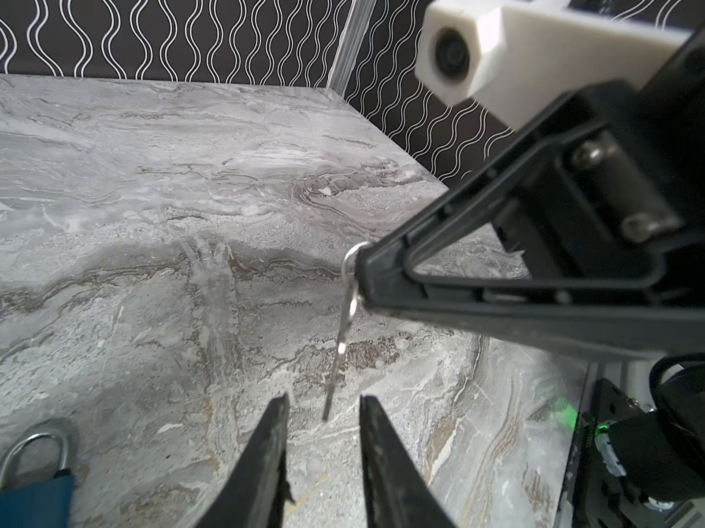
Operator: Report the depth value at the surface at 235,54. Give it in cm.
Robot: Roughly 53.8 cm.
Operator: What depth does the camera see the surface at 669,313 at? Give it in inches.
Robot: 2.7 in from the camera.
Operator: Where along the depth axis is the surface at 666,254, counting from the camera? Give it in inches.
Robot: Maybe 2.9 in.
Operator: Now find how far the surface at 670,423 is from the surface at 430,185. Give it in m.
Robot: Looks like 0.420 m.
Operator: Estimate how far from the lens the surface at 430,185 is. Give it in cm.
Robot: Close to 58.6 cm.
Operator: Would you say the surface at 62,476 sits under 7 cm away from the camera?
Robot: no
